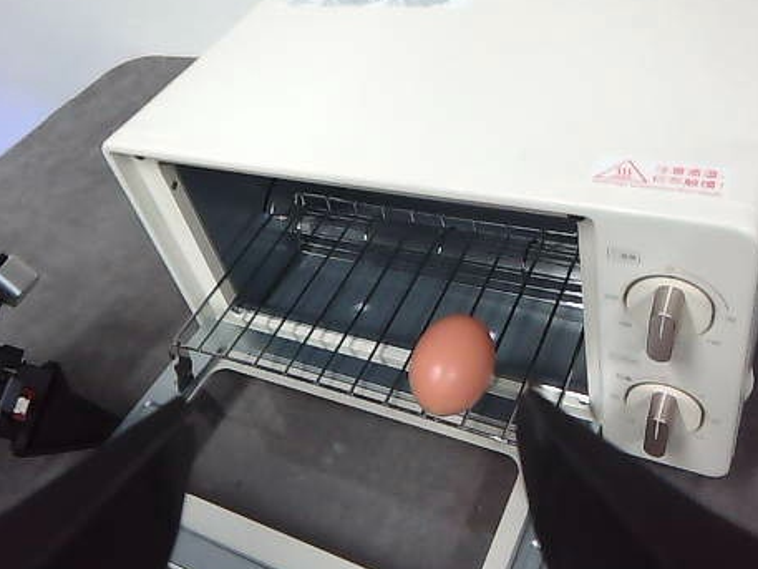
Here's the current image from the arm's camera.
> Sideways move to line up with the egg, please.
My estimate is 2.1 inches right.
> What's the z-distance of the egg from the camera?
15.5 inches.
